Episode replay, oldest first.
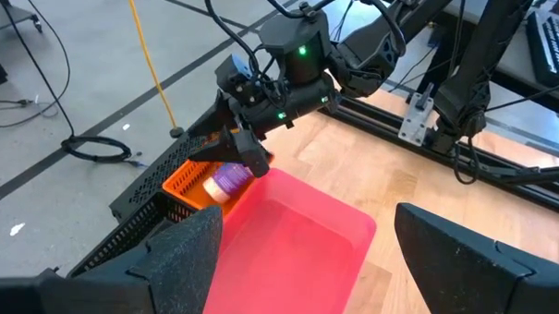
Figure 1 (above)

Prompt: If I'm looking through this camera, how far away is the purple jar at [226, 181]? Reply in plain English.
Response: Estimated at 460 mm.

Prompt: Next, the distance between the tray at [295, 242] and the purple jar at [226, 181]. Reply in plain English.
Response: Somewhere around 141 mm.

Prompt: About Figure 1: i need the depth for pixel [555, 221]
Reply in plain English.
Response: That's 542 mm.

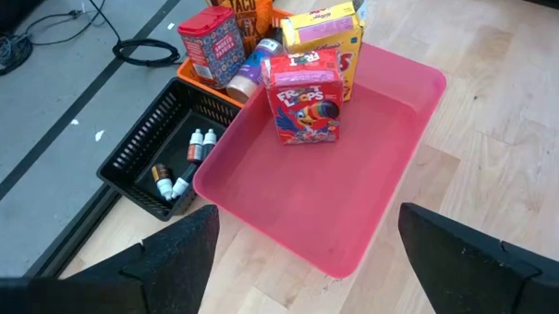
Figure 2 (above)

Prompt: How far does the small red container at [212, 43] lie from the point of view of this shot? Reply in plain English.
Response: 358 mm or so.

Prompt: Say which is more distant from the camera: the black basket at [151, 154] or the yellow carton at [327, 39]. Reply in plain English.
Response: The more distant is the black basket.

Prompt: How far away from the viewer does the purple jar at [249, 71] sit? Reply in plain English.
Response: The camera is 379 mm from the purple jar at [249, 71].

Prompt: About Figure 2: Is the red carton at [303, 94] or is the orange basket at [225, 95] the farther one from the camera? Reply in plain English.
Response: I'd go with the orange basket.

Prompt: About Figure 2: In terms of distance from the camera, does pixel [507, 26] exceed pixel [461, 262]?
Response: yes

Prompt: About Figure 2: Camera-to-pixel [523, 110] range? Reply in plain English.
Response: About 374 mm.

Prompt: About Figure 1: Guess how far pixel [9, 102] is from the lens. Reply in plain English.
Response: Its depth is about 1747 mm.

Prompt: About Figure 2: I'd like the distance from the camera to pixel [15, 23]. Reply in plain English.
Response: Roughly 1797 mm.

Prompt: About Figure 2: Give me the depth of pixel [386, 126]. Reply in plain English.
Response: About 384 mm.

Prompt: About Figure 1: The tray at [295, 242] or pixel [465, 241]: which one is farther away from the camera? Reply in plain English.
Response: The tray at [295, 242] is further away.

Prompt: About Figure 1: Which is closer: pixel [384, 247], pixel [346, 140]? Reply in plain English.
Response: Looks like pixel [384, 247].

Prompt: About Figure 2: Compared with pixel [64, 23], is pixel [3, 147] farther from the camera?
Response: no

